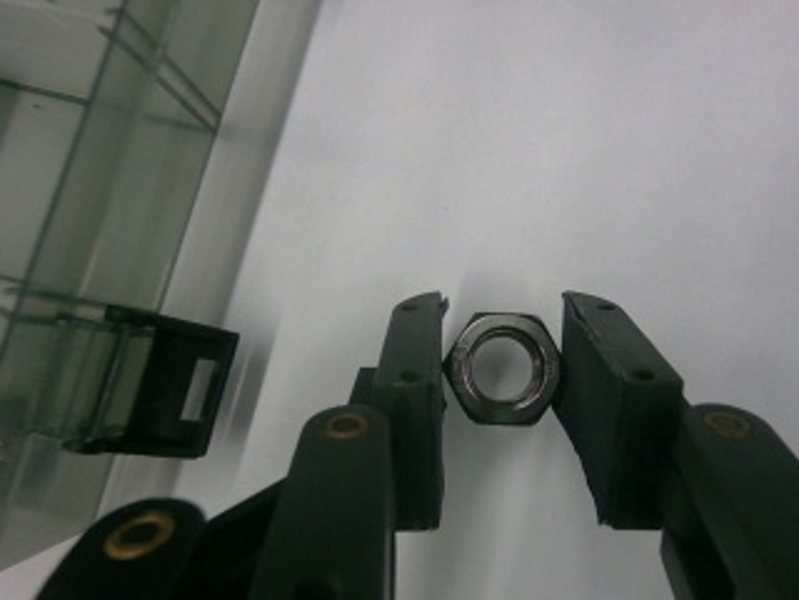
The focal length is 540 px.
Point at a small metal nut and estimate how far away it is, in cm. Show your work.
Position in the image: (490, 411)
Edge pixels: (503, 313), (503, 423)
Size in pixels = 423 - 313 = 110 px
Actual size ~ 1.8 cm
Depth = focal length * actual size / size in pixels = 540 * 1.8 / 110 = 8.8 cm
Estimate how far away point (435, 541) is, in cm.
11.9
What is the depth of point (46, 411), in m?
0.089
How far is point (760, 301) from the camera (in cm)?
12.4
